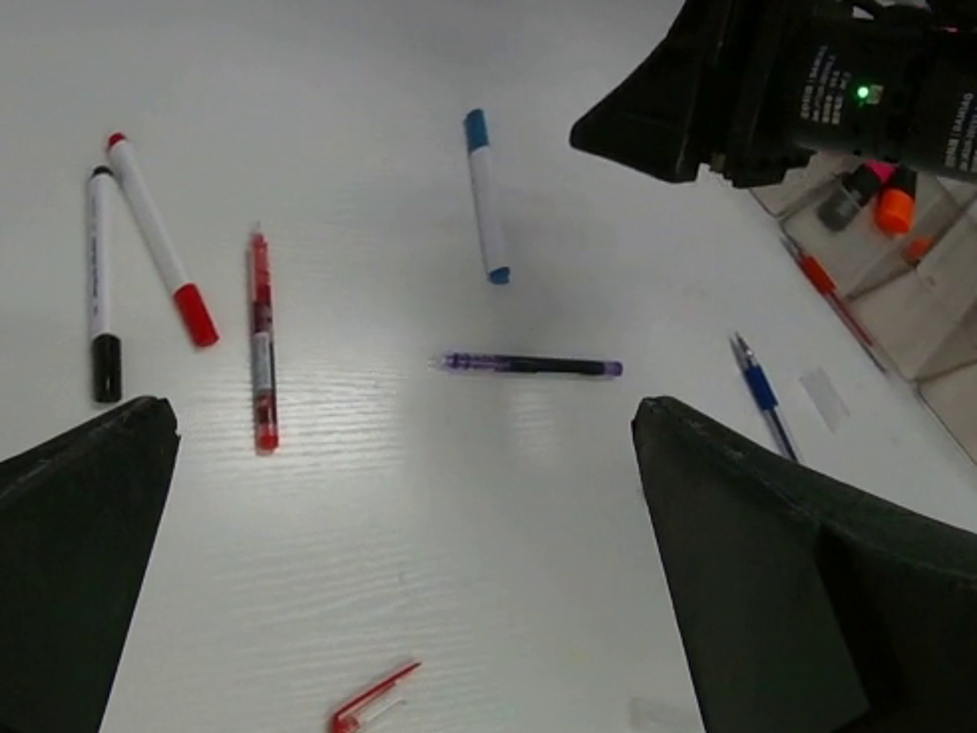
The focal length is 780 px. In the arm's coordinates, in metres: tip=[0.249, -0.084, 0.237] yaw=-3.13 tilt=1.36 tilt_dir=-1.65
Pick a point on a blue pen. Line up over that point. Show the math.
Blue pen: at (749, 363)
Spot straight below the gripper: (229, 581)
Gap right in the image ≈ 0.323 m
Gap up in the image ≈ 0.153 m
Image right, in the arm's axes = (cos(yaw), sin(yaw)) = (cos(-3.13), sin(-3.13)) = (-1.000, -0.012)
Image up, in the arm's axes = (-sin(yaw), cos(yaw)) = (0.012, -1.000)
Move = gap right × image right + gap up × image up = 0.323 × (-1.000, -0.012) + 0.153 × (0.012, -1.000) = (-0.321, -0.157) m
New position = tip + move = (0.249, -0.084) + (-0.321, -0.157) = (-0.072, -0.241) m
Length of the move = √((-0.321)² + (-0.157)²) = 0.357 m
Already lined up (within 0.02 m)? 0.357 ≥ 0.02, so no
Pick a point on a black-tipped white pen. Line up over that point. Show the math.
Black-tipped white pen: at (106, 349)
Spot straight below the gripper: (229, 581)
Gap right in the image ≈ -0.067 m
Gap up in the image ≈ 0.098 m
Image right, in the arm's axes = (cos(yaw), sin(yaw)) = (cos(-3.13), sin(-3.13)) = (-1.000, -0.012)
Image up, in the arm's axes = (-sin(yaw), cos(yaw)) = (0.012, -1.000)
Move = gap right × image right + gap up × image up = -0.067 × (-1.000, -0.012) + 0.098 × (0.012, -1.000) = (0.068, -0.097) m
New position = tip + move = (0.249, -0.084) + (0.068, -0.097) = (0.317, -0.181) m
Length of the move = √(0.068² + (-0.097)²) = 0.118 m
Already lined up (within 0.02 m)? 0.118 ≥ 0.02, so no
